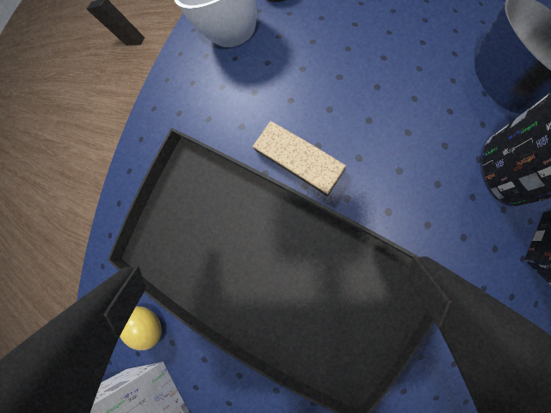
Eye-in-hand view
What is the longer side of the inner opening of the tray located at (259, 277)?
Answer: 25.6 cm
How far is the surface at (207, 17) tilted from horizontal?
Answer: 89 deg
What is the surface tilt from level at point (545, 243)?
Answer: 90 deg
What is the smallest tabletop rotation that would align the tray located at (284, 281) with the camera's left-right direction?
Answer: 29 deg
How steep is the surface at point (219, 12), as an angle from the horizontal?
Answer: 89 deg
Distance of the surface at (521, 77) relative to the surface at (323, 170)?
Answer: 18.4 cm
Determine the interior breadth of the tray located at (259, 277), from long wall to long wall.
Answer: 13.1 cm
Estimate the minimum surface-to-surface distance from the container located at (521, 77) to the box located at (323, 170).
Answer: 16.1 cm
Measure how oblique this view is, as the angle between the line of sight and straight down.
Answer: 13 deg
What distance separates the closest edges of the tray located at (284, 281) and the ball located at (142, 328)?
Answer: 1.3 cm
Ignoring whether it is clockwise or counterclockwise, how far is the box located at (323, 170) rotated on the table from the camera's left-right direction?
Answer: 35 deg
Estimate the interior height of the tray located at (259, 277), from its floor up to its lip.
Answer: 1.7 cm
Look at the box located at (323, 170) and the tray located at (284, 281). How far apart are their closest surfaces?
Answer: 0.9 cm
